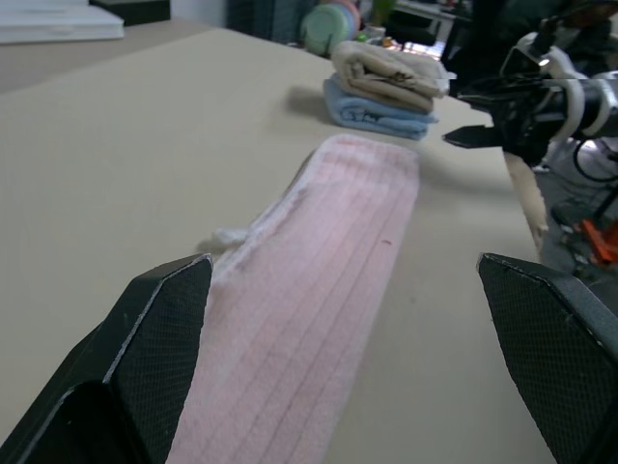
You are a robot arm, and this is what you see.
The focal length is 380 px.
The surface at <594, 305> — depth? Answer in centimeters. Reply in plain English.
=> Along the camera's viewing axis, the surface at <594, 305> is 6.8 cm out.
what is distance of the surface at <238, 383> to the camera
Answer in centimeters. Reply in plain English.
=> From the lens, the surface at <238, 383> is about 20.4 cm away.
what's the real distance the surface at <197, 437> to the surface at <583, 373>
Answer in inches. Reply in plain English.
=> Measured in 3D, the distance from the surface at <197, 437> to the surface at <583, 373> is 6.6 in.
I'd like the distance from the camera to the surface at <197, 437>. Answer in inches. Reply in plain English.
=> In camera coordinates, the surface at <197, 437> has a depth of 7.1 in.
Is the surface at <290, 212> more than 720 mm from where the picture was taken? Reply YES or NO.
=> NO
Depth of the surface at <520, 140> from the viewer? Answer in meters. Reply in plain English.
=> In camera coordinates, the surface at <520, 140> has a depth of 0.397 m.
